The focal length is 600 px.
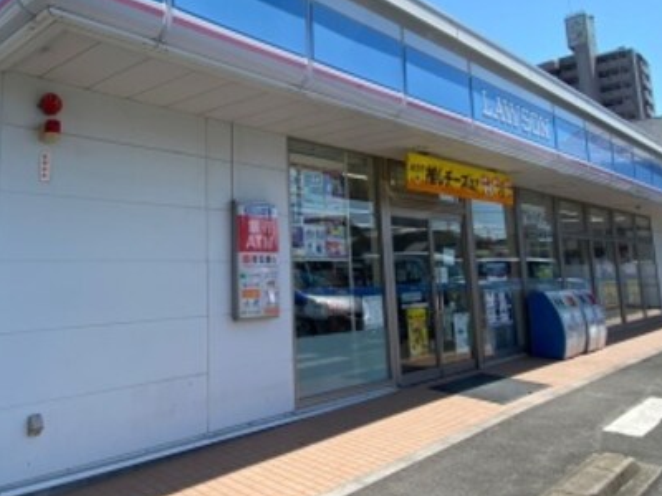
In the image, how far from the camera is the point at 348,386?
758 cm

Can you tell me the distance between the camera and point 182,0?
12.9ft

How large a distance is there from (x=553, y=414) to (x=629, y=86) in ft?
286

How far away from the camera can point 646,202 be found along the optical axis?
52.8 ft

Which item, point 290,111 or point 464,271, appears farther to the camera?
point 464,271

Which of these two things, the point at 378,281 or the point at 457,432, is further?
the point at 378,281

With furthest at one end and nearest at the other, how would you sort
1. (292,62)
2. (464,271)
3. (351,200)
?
(464,271) > (351,200) > (292,62)

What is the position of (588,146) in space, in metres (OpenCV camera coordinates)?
(4.40, -1.91, 11.44)

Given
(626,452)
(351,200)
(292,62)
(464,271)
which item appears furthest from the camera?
(464,271)

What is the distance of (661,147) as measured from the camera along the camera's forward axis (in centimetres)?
1615

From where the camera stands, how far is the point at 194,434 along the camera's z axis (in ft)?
18.3

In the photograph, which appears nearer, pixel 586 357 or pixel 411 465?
pixel 411 465

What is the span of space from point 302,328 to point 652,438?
337 cm

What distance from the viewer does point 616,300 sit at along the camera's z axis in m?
16.6

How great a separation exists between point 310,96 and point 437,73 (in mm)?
2423

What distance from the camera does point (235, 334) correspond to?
5.93m

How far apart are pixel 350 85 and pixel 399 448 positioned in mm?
3337

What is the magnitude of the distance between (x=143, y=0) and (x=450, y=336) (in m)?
7.16

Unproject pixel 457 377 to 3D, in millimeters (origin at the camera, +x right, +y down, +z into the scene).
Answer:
(1657, 1735, 9229)

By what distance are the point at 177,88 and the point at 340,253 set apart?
326cm

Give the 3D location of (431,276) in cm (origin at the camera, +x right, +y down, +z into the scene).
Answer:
(134, 34, 915)

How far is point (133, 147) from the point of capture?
498 cm

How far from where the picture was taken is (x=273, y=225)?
625cm
